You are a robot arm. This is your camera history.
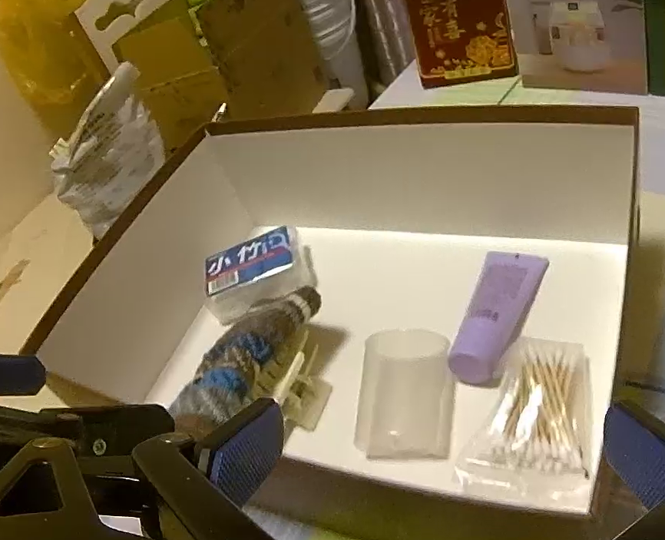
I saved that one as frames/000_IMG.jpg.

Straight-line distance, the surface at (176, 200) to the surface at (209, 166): 1.8 in.
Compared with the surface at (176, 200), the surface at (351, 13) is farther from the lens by 40.2 in.
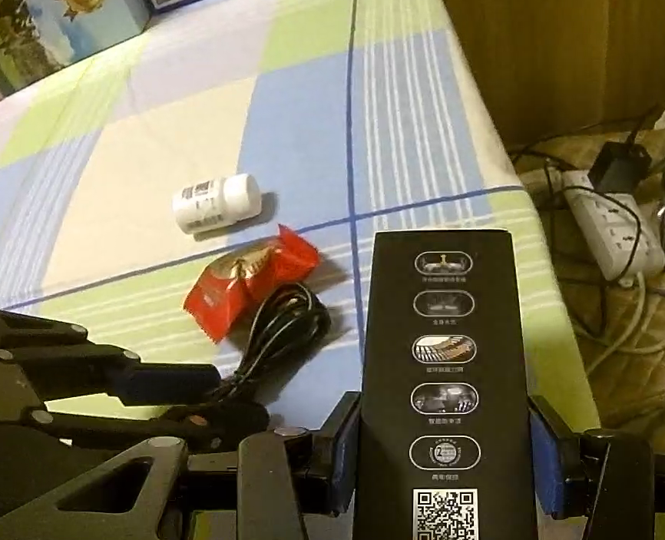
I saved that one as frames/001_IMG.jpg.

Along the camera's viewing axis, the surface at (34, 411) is 6.5 in out.
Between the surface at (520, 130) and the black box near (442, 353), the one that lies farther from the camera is the surface at (520, 130).
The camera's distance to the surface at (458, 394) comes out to 5.1 in.
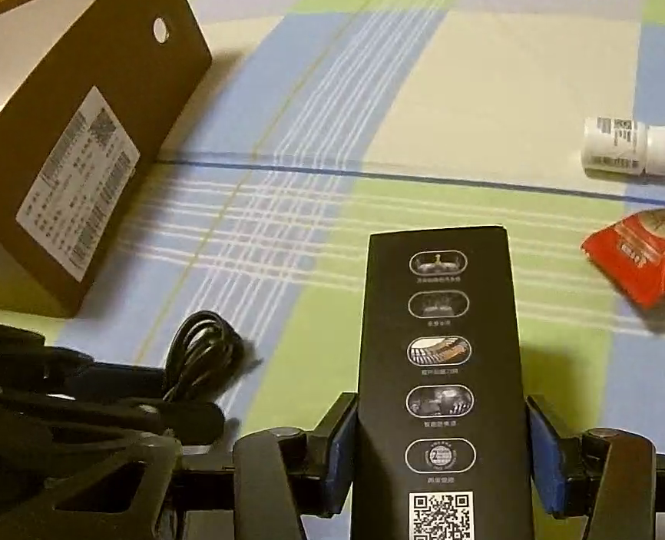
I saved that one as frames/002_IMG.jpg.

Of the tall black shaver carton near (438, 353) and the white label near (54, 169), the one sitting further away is the white label.
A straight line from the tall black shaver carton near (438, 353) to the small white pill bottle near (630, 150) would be 7.0 in long.
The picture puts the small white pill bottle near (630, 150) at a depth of 9.7 in.
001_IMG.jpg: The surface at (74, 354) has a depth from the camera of 8.3 in.
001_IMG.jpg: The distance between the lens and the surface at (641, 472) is 2.9 in.
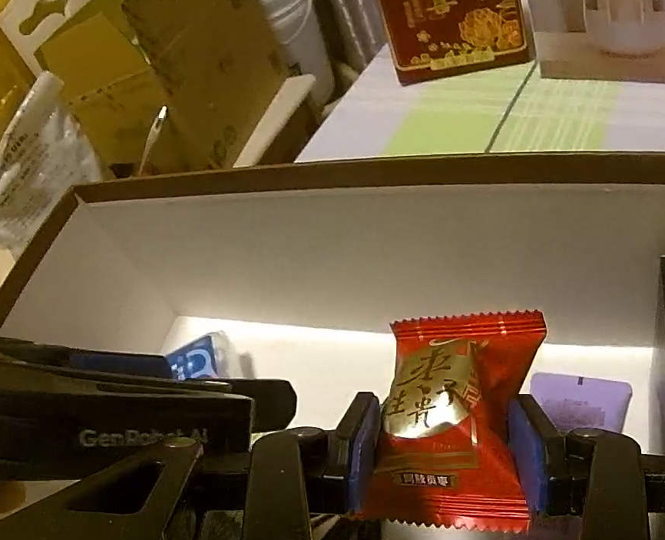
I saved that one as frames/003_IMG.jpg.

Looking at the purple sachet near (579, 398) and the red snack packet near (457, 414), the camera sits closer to the red snack packet.
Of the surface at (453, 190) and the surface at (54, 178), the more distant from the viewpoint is the surface at (54, 178).
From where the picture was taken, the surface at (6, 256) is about 46.5 in away.
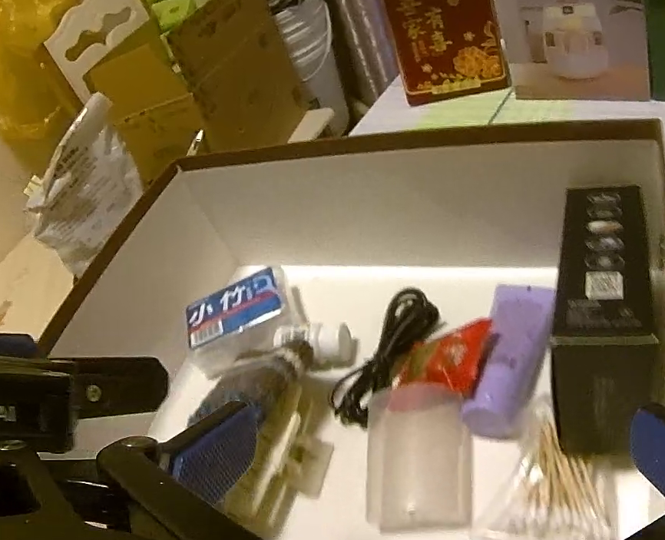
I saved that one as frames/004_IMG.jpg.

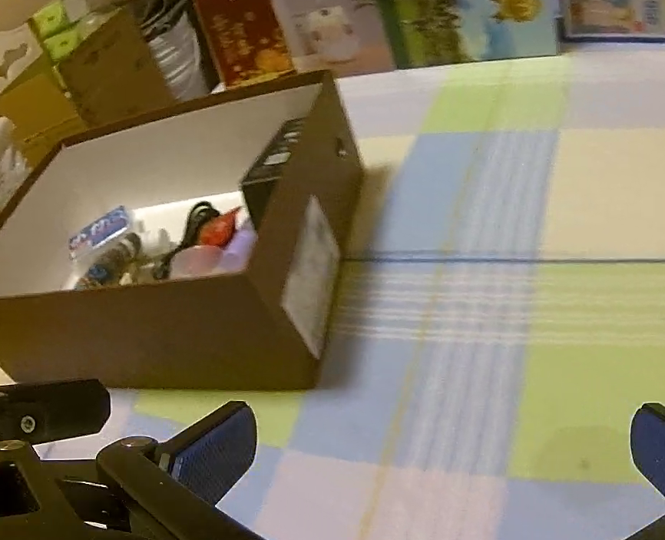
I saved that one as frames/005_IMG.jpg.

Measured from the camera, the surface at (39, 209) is 22.2 in away.
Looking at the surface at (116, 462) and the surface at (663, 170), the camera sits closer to the surface at (116, 462).
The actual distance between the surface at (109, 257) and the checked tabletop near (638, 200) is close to 18.0 in.
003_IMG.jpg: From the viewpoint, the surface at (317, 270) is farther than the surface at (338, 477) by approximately 6.6 in.
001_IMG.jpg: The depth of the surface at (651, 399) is 19.2 in.
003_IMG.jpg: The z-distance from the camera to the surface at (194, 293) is 12.9 in.
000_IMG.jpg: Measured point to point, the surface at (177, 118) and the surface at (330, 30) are 19.9 in apart.
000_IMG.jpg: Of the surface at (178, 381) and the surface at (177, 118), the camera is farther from the surface at (177, 118).
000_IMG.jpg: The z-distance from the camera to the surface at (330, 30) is 56.5 in.
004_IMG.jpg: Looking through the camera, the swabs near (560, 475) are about 9.9 in away.
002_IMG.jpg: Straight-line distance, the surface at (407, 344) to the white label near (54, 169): 9.8 in.
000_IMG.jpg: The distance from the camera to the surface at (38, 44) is 48.4 in.
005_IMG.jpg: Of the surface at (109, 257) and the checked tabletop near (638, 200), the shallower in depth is the checked tabletop near (638, 200).
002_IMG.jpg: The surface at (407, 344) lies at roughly 5.5 in from the camera.
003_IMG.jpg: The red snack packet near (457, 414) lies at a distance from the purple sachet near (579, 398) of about 5.1 in.
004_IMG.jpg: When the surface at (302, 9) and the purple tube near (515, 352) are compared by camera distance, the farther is the surface at (302, 9).
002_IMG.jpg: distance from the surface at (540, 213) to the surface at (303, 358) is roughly 5.2 in
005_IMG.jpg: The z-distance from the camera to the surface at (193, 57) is 64.3 in.
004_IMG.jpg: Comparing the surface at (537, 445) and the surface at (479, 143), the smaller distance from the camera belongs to the surface at (537, 445).
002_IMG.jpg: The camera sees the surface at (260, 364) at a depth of 10.5 in.
